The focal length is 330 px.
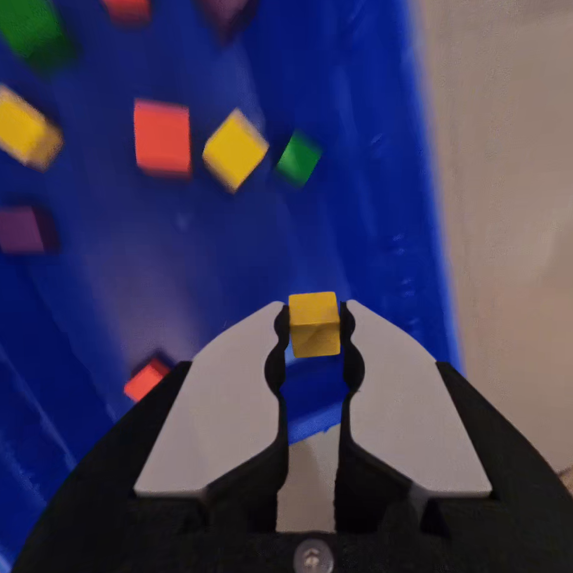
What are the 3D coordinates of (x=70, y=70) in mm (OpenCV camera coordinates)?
(-110, -110, 203)

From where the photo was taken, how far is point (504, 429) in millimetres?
66

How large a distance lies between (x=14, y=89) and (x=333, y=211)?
178mm

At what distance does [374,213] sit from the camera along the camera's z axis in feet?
0.600

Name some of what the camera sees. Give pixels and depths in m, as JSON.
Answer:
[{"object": "yellow cube", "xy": [314, 324], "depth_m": 0.129}, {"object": "blue box", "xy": [372, 234], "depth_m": 0.191}]

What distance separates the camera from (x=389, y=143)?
157 mm

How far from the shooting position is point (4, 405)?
0.157 metres

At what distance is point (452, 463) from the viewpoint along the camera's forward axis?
60 mm

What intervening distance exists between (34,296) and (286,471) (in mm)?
199

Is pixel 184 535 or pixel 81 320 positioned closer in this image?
pixel 184 535

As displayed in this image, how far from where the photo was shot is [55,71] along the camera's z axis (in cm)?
20.1

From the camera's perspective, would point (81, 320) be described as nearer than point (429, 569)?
No

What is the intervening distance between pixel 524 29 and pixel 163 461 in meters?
0.345

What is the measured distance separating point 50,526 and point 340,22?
0.203m

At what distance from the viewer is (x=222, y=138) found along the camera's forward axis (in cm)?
19.5

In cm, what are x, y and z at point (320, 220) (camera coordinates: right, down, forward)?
(2.5, -4.3, 23.6)

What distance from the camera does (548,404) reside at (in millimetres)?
300
